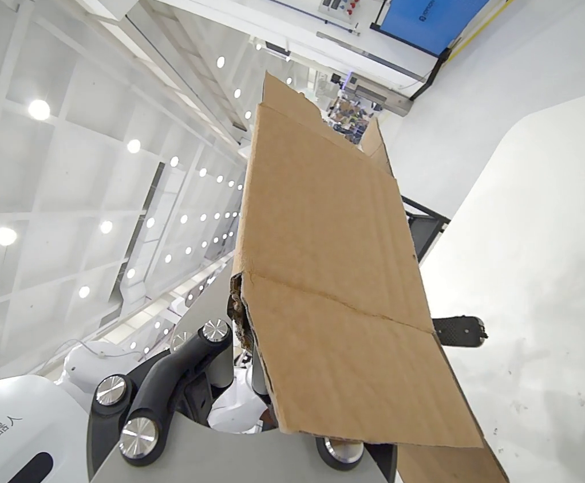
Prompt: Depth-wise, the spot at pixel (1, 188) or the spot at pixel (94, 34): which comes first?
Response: the spot at pixel (1, 188)

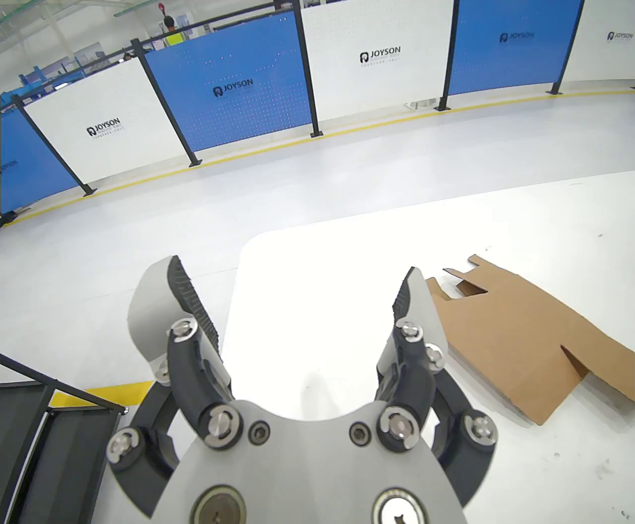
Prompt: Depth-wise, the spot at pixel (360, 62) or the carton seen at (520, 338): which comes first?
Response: the carton seen at (520, 338)

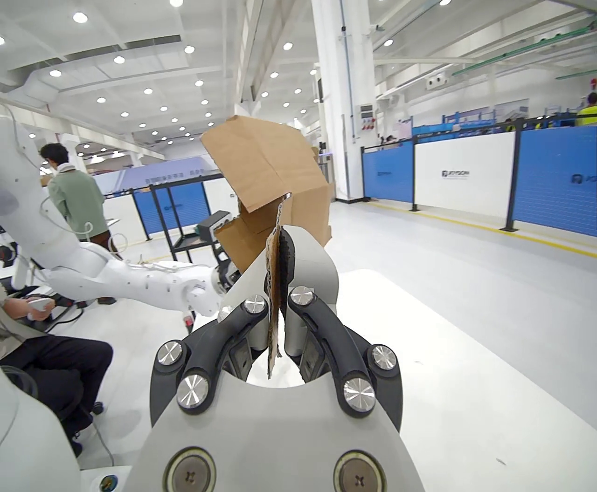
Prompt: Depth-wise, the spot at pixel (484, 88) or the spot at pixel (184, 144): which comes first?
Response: the spot at pixel (484, 88)

